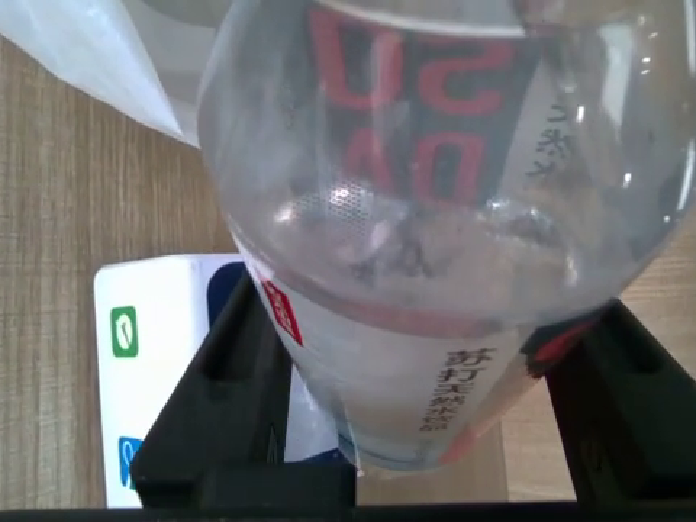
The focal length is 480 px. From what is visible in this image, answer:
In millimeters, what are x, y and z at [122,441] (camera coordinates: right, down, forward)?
(-81, 65, 173)

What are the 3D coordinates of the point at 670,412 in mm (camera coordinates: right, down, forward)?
(49, 23, 69)

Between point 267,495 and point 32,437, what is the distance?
0.15 m

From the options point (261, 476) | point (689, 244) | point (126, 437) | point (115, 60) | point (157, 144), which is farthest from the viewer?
point (689, 244)

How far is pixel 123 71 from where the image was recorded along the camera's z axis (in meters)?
0.14

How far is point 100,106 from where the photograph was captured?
0.20 m

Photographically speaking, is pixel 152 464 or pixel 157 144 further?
pixel 157 144

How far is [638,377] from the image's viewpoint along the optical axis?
75 mm

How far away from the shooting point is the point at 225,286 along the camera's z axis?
0.17 metres

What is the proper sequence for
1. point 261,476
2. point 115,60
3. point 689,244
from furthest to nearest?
point 689,244 → point 115,60 → point 261,476

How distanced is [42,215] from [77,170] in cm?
2.3

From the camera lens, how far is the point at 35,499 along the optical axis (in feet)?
0.56

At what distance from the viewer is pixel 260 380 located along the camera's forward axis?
81 millimetres

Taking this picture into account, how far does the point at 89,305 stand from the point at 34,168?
0.06 m

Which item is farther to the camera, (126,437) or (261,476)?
(126,437)

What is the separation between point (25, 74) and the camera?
0.608 feet

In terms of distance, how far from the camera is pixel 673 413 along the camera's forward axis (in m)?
0.07

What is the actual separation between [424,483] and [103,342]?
27.5cm

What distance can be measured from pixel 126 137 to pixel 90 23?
0.08 m

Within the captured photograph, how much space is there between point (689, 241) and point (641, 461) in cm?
35.3

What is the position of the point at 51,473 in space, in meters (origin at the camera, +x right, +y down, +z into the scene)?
(-0.107, 0.077, 0.174)

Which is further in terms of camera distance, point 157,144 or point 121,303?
point 157,144

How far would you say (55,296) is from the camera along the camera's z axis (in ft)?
0.61
